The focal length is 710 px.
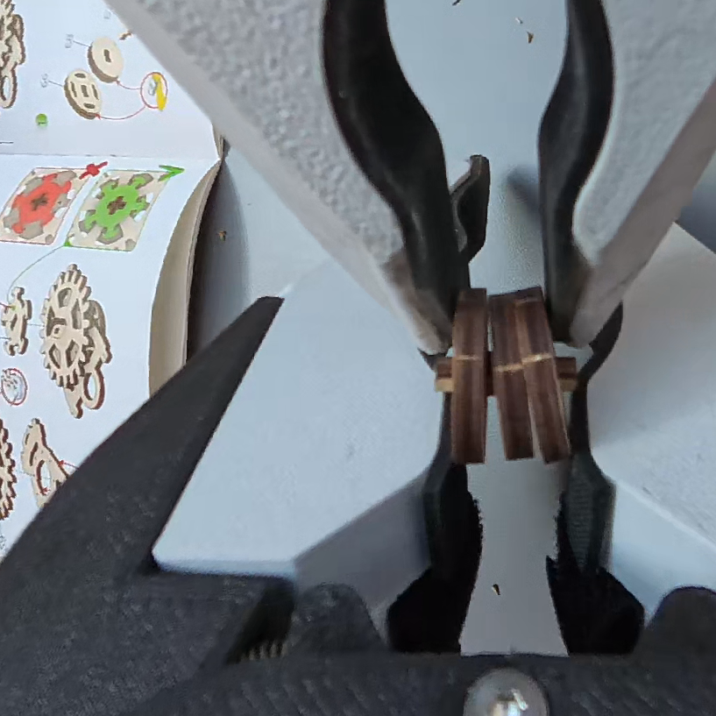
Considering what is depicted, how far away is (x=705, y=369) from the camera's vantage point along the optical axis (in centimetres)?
7.7

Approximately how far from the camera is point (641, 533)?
0.068 meters

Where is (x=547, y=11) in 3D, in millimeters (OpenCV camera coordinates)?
(42, -78, 143)

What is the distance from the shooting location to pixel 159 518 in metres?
0.079

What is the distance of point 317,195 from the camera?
0.207ft

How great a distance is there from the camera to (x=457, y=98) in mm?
157

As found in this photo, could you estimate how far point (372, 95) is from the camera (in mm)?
59

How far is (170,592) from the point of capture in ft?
0.239

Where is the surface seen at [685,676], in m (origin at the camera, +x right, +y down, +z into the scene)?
(0.025, 0.023, 0.053)

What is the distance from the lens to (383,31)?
0.062 metres

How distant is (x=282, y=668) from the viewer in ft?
0.200
